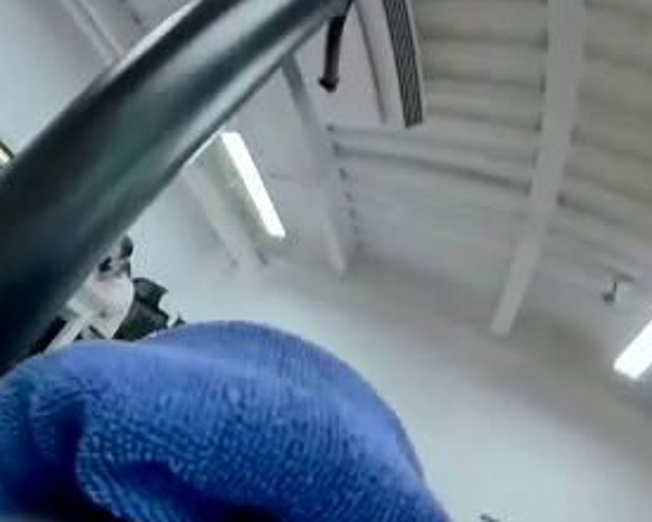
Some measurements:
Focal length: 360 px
distant one of point [451, 193], point [418, 314]: point [418, 314]
camera-to-point [323, 157] distance: 10 ft
camera-to-point [88, 304] distance: 4 ft
